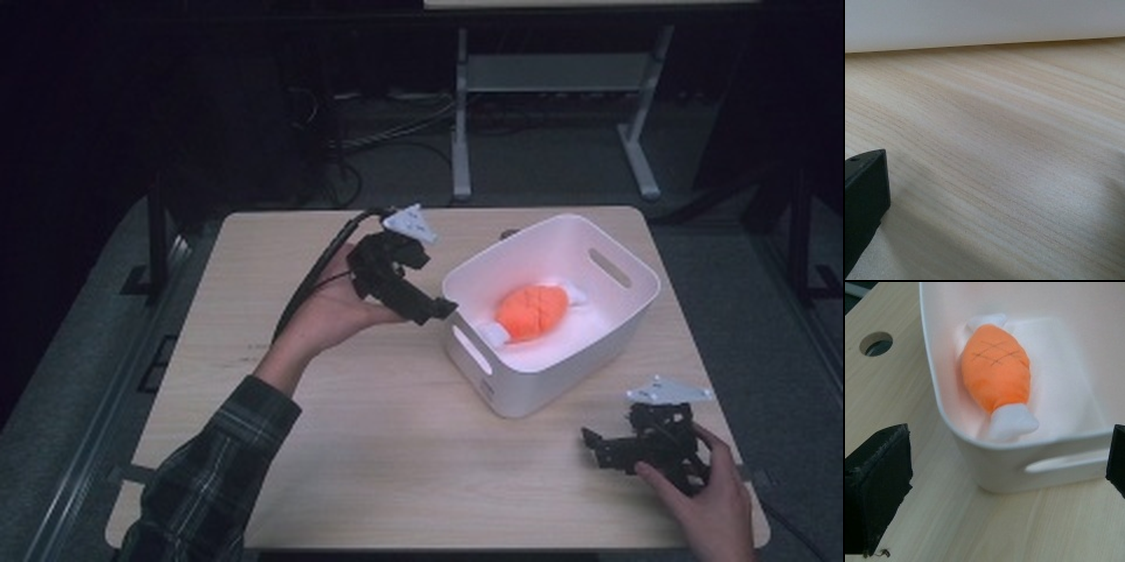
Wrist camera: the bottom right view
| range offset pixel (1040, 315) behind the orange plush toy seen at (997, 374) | 99 mm |
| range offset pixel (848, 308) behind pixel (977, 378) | 1101 mm |
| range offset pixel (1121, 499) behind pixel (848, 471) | 189 mm |
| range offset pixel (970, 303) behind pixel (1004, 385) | 80 mm |
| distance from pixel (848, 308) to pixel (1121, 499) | 1583 mm |
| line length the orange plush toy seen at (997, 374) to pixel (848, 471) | 211 mm |
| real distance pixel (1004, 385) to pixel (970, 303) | 151 mm |
